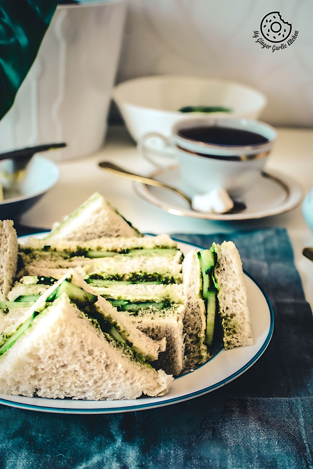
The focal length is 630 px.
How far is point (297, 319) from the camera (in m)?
0.417
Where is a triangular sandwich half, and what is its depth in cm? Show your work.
Pixel: (214, 302)
Opposite edges: (205, 361), (216, 244)
Apparent size = √((216 − 205)² + (361 − 244)²) = 118 px
True size ≈ 7.2 cm
Distance from the camera = focal length × true size ÷ apparent size = 630 × 7.2 ÷ 118 = 38.4 cm
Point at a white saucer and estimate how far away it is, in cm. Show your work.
Pixel: (254, 199)
Opposite edges: (134, 191), (302, 198)
Apparent size = √((302 − 134)² + (198 − 191)²) = 168 px
True size ≈ 14.6 cm
Distance from the camera = focal length × true size ÷ apparent size = 630 × 14.6 ÷ 168 = 54.8 cm
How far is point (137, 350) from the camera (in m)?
0.354
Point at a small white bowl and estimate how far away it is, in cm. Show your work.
Pixel: (178, 94)
Opposite edges: (119, 106), (263, 96)
Apparent size = √((263 − 119)² + (106 − 96)²) = 144 px
True size ≈ 15.6 cm
Distance from the camera = focal length × true size ÷ apparent size = 630 × 15.6 ÷ 144 = 68.2 cm
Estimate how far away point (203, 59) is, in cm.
69.4
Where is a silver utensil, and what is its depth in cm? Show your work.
Pixel: (156, 184)
Opposite edges: (99, 165), (242, 210)
Apparent size = √((242 − 99)² + (210 − 165)²) = 150 px
True size ≈ 13.2 cm
Distance from the camera = focal length × true size ÷ apparent size = 630 × 13.2 ÷ 150 = 55.4 cm
